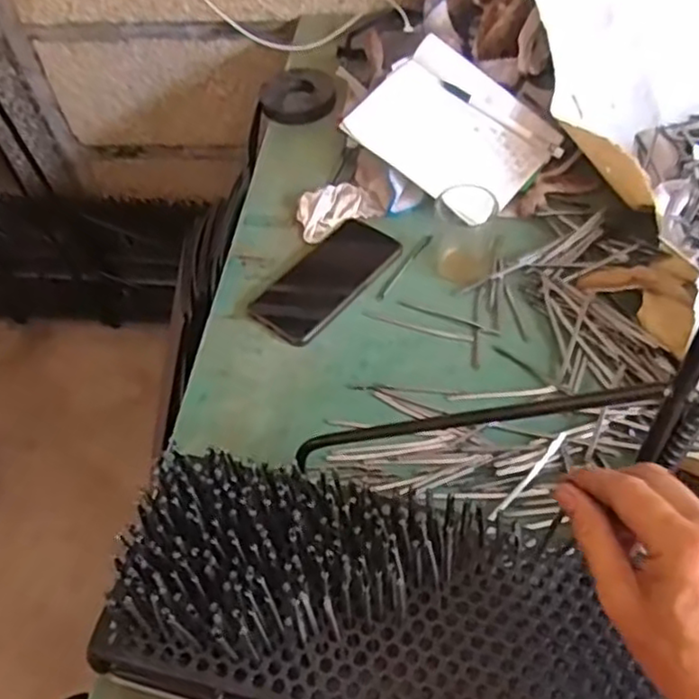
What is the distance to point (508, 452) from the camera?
56.0 cm

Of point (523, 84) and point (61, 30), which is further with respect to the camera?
point (61, 30)

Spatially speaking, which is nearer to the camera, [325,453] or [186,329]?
[325,453]

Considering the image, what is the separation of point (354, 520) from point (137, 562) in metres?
0.131

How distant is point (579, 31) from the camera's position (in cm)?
80.9

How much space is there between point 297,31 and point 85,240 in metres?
0.561

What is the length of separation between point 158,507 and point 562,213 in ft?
1.676

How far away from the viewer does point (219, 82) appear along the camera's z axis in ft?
3.765

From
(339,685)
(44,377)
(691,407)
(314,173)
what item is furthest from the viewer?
(44,377)

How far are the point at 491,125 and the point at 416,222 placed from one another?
148 millimetres

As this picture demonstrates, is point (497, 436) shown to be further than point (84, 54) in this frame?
No

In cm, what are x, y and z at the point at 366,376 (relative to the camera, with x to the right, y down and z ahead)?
(1.5, 2.4, 62.3)

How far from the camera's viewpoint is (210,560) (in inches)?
15.76

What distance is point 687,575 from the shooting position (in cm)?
28.9

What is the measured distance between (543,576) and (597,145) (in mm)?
456

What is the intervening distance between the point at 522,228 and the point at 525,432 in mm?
246

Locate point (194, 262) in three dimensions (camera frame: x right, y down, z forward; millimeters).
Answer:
(-164, -92, 718)

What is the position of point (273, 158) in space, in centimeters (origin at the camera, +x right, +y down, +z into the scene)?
(-9.3, -23.2, 83.1)

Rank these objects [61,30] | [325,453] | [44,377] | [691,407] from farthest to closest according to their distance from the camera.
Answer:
[44,377], [61,30], [325,453], [691,407]

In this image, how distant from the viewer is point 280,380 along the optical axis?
627 mm

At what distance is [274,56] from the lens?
1.103 m

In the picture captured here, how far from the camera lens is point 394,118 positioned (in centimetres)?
77.1

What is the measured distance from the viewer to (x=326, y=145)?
0.826 metres
